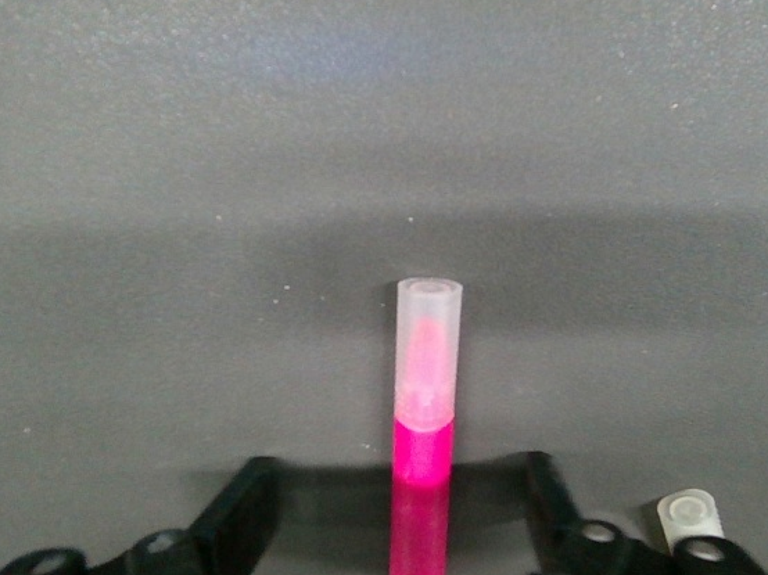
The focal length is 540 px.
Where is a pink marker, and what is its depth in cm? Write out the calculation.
Pixel: (427, 324)
Edges: (394, 450), (451, 452)
Span in the image = √((451 - 394)² + (452 - 450)²) = 57 px
Real span ≈ 1.5 cm
Distance from the camera = focal length × real span / span in the image = 540 × 1.5 / 57 = 14.2 cm
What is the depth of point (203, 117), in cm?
12.4
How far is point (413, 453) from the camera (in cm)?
14.0
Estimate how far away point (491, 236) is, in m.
0.134
